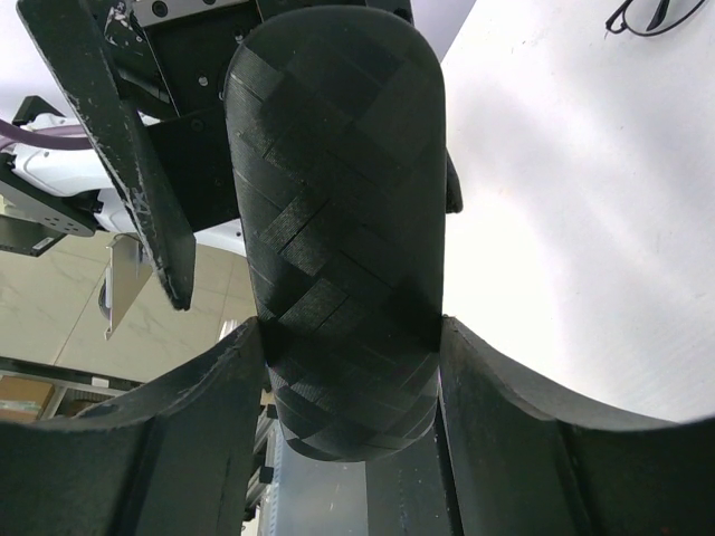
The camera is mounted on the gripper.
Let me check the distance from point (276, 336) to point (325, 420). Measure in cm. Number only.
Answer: 4
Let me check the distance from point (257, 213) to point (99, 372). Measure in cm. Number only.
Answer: 268
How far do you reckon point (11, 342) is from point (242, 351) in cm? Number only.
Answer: 276
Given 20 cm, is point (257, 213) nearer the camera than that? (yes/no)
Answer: yes
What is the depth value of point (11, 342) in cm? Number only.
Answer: 221
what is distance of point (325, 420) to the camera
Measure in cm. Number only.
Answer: 15
